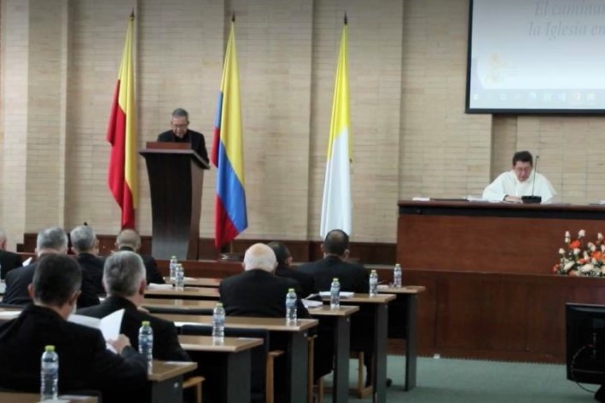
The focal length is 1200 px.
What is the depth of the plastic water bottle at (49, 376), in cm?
454.3
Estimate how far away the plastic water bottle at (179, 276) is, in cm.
1014.1
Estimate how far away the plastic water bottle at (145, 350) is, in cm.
525.8
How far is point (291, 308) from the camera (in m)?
7.480
